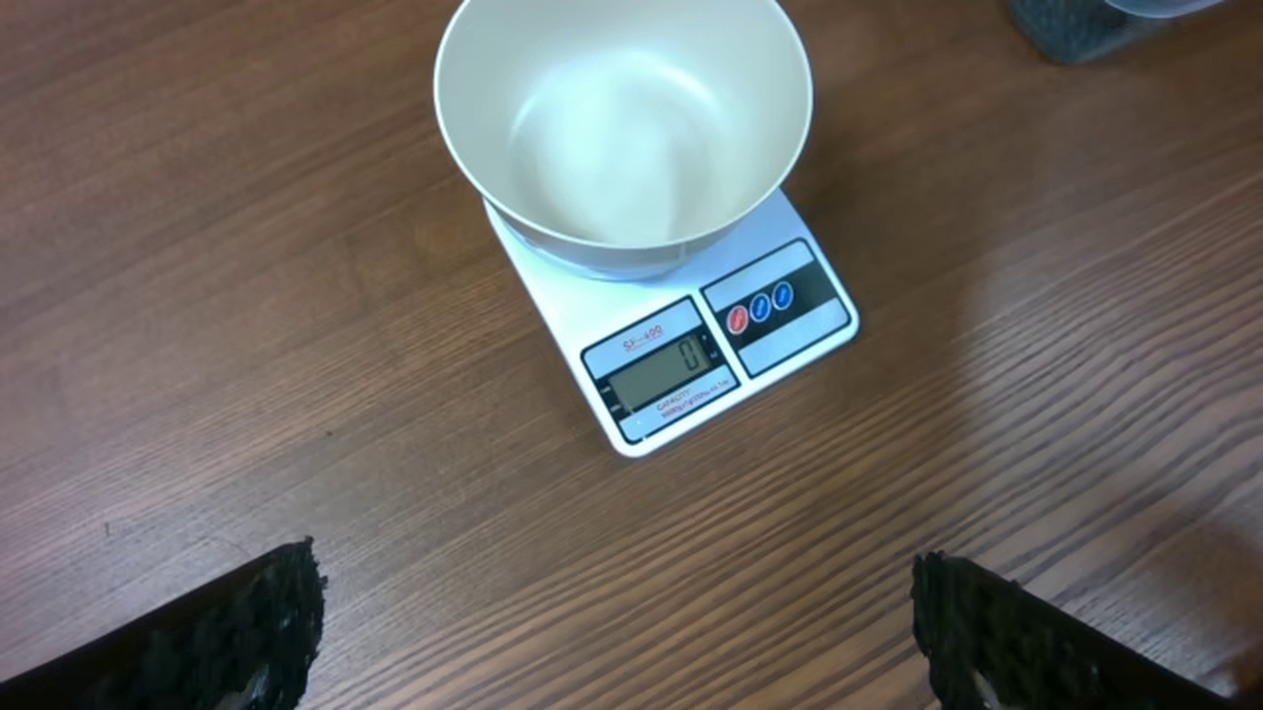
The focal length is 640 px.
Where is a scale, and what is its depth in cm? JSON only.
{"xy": [685, 338], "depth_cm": 33.5}
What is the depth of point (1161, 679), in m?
0.060
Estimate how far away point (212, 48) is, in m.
0.394
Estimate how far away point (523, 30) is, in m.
0.315
